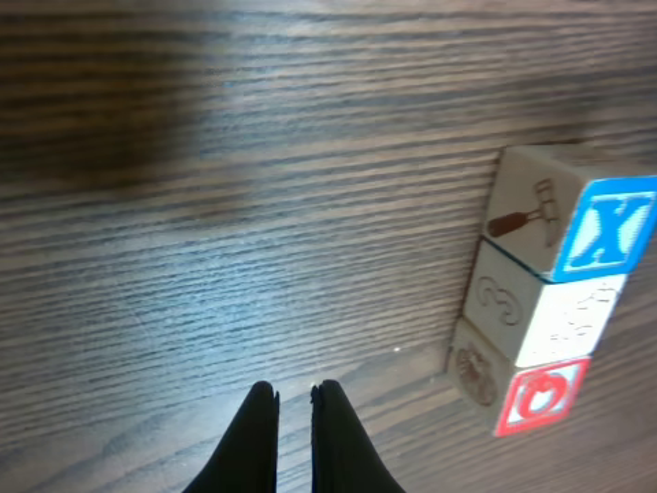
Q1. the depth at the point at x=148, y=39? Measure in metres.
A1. 0.090 m or so.

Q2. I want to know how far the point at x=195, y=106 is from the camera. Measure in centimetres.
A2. The point at x=195, y=106 sits about 9.9 cm away.

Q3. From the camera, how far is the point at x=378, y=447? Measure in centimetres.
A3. Approximately 18.5 cm.

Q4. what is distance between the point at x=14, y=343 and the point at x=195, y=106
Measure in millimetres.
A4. Estimated: 78 mm.

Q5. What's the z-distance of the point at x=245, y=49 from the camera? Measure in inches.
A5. I'd say 3.8 in.

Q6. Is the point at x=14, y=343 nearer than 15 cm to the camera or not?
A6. yes

